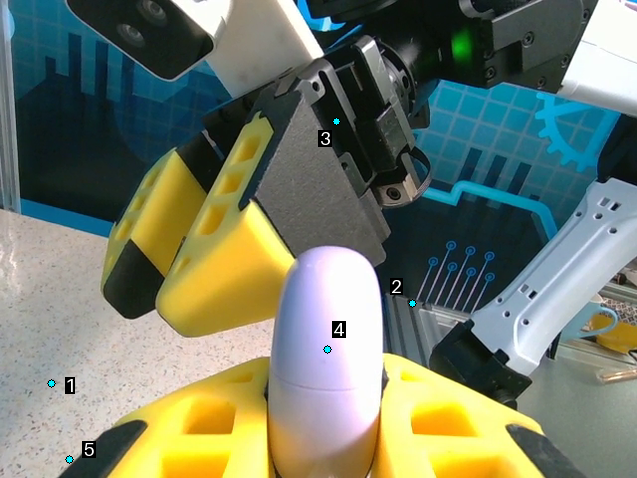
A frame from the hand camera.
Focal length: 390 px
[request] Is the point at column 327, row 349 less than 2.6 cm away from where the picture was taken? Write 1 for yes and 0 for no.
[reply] 0
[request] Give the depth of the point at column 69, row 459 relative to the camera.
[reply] about 33.3 cm
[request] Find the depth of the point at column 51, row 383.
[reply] about 39.1 cm
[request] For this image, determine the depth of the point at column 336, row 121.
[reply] about 12.9 cm
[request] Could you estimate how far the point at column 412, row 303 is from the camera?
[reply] about 72.7 cm
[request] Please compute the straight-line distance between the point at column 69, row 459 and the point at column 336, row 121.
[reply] about 37.9 cm
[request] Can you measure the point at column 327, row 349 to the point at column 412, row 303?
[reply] about 69.5 cm
